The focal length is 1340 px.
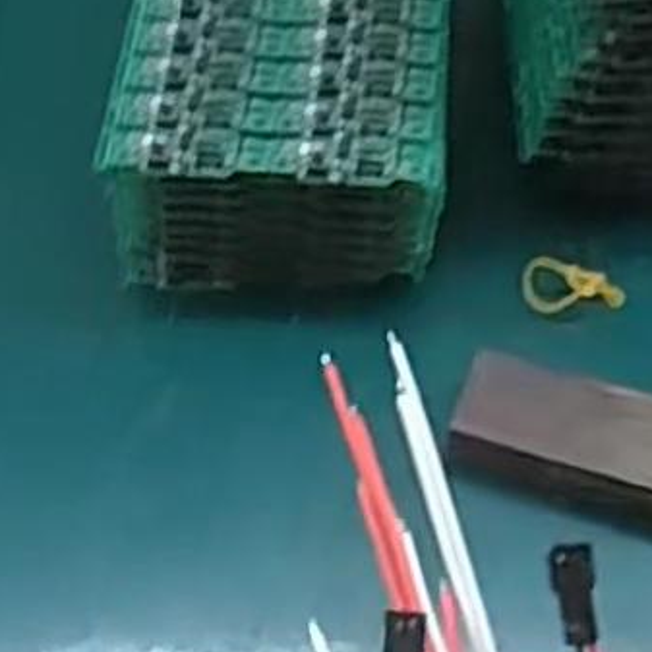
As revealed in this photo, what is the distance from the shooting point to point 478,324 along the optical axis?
0.39 meters

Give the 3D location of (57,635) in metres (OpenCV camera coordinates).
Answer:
(-0.070, 0.081, 0.348)

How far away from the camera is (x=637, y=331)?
1.274 feet

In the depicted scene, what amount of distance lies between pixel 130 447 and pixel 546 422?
11.8 centimetres

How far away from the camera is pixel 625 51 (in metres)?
0.36

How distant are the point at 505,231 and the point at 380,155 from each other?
0.07m

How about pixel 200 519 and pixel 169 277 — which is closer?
pixel 200 519

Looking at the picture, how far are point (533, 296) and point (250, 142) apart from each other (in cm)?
9.7

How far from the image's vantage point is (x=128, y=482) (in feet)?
1.23

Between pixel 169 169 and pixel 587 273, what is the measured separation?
125 millimetres

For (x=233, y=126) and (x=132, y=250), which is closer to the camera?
(x=233, y=126)

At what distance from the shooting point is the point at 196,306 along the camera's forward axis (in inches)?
15.84

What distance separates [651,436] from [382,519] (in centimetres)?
9.8

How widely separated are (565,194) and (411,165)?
0.288ft

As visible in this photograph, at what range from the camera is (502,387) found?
35.6 centimetres

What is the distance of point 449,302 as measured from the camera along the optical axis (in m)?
0.40

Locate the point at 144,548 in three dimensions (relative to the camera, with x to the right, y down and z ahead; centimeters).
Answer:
(-4.9, 6.0, 36.2)

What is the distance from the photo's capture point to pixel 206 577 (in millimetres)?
356

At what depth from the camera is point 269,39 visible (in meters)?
0.38

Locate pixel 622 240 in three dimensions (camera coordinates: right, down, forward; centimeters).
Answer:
(9.1, -2.6, 40.7)
